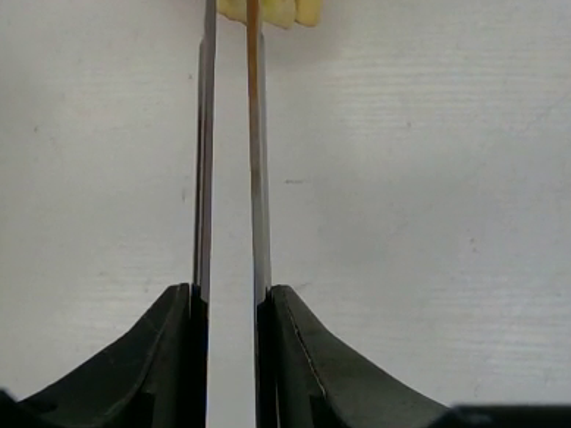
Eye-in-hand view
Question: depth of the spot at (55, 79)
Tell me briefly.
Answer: It's about 0.329 m away.

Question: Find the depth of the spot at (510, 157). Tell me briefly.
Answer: Close to 0.298 m.

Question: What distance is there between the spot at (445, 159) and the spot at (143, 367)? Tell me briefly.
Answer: ~0.245 m

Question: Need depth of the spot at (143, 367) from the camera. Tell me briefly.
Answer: Estimated at 0.086 m.

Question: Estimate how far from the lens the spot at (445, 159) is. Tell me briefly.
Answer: The spot at (445, 159) sits about 0.302 m away.

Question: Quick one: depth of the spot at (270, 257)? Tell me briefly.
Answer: Close to 0.322 m.

